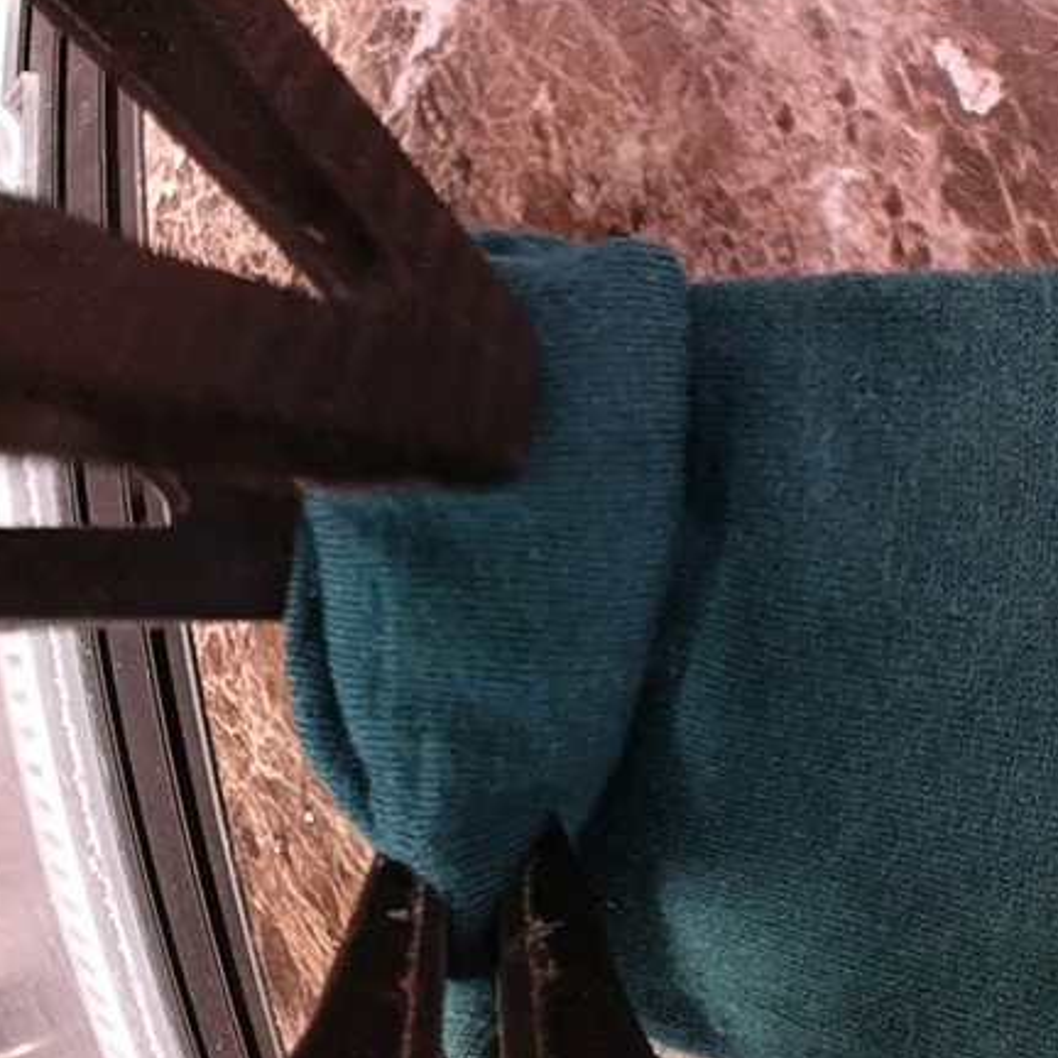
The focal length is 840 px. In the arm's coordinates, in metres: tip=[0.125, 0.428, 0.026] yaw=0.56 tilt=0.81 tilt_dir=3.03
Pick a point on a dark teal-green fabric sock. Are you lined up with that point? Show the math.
Dark teal-green fabric sock: pixel (863, 608)
Where the gripper would land if lowered straight down: (552, 817)
Error right in the picture ≈ 0.032 m
Error up in the picture ≈ 0.027 m
Picture right, in the arm's axes = (cos(yaw), sin(yaw)) = (cos(0.56), sin(0.56)) = (0.847, 0.531)
Picture up, in the arm's axes = (-sin(yaw), cos(yaw)) = (-0.531, 0.847)
Move = error right · picture right + error up · picture up = 0.032 · (0.847, 0.531) + 0.027 · (-0.531, 0.847) = (0.013, 0.040) m
New position = tip + move = (0.125, 0.428) + (0.013, 0.040) = (0.138, 0.468) m
Distance to move = √(0.013² + 0.040²) = 0.042 m
Lined up (within 0.02 m)? 0.042 ≥ 0.02, so no
